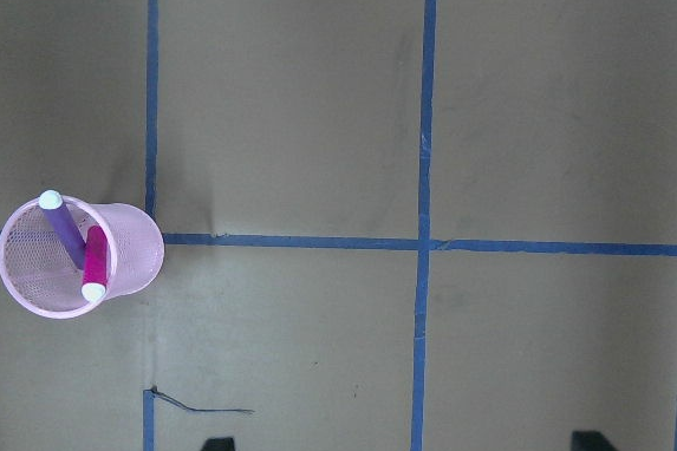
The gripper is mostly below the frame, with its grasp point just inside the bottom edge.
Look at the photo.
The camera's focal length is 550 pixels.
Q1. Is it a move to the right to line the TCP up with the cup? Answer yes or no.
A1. No

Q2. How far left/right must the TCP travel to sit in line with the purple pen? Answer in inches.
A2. Left 9.0 in

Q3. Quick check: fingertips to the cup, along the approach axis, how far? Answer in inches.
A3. Around 10.7 in

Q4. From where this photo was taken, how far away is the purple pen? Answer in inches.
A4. Around 15.8 in

